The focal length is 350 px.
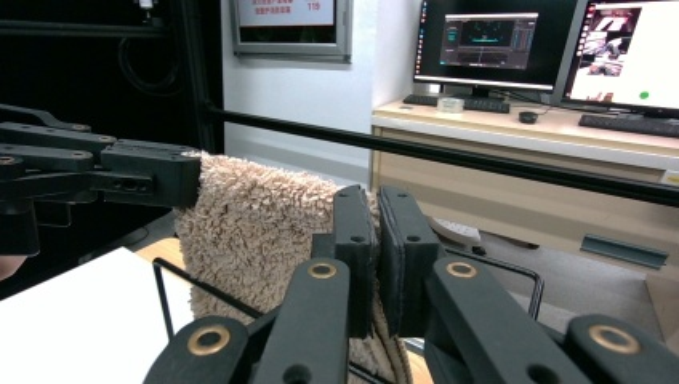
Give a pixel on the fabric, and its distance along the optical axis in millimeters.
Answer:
(255, 232), 157 millimeters

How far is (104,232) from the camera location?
5.441 feet

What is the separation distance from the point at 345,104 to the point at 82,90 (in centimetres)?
98.4

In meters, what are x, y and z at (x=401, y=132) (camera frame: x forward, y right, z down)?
(1.373, 0.245, -0.235)

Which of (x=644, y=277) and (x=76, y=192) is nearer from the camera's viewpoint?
(x=76, y=192)

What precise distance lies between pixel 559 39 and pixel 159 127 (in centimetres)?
169.8

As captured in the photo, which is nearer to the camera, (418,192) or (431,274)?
(431,274)

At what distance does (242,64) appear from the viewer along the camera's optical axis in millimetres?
1681

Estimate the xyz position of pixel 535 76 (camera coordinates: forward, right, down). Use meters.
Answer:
(1.427, 0.812, -0.478)

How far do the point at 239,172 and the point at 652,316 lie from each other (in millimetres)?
1878

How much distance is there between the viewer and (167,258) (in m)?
0.67

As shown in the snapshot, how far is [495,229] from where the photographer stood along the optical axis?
4.432 feet

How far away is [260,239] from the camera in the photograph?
157mm

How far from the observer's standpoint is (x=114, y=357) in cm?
44.5

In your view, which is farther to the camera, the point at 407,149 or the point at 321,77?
the point at 321,77

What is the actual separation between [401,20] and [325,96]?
1.460ft

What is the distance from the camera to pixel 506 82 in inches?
58.76

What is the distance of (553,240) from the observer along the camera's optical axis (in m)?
1.25
